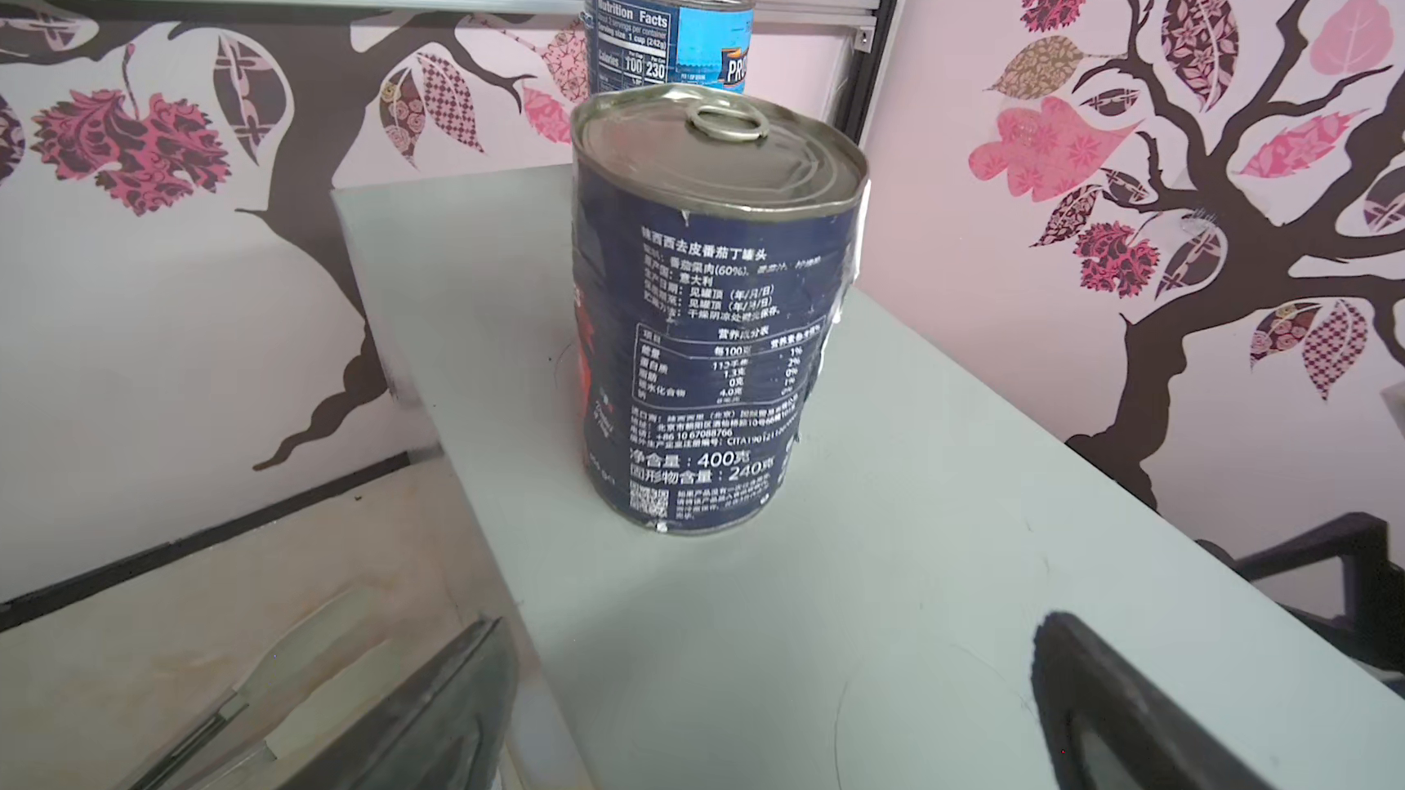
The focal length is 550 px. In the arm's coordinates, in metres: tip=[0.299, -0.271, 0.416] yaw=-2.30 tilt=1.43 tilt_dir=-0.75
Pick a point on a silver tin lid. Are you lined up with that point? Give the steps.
Silver tin lid: pixel (713, 151)
Where the gripper would land, going straight down: (723, 789)
Error right in the picture ≈ -0.021 m
Error up in the picture ≈ 0.086 m
Picture right, in the arm's axes = (cos(yaw), sin(yaw)) = (cos(-2.30), sin(-2.30)) = (-0.666, -0.746)
Picture up, in the arm's axes = (-sin(yaw), cos(yaw)) = (0.746, -0.666)
Move = error right × picture right + error up × picture up = -0.021 × (-0.666, -0.746) + 0.086 × (0.746, -0.666) = (0.078, -0.042) m
Goal = tip + move = (0.299, -0.271) + (0.078, -0.042) = (0.377, -0.313) m
Distance to move = √(0.078² + (-0.042)²) = 0.089 m
Lined up (within 0.02 m)? 0.089 ≥ 0.02, so no
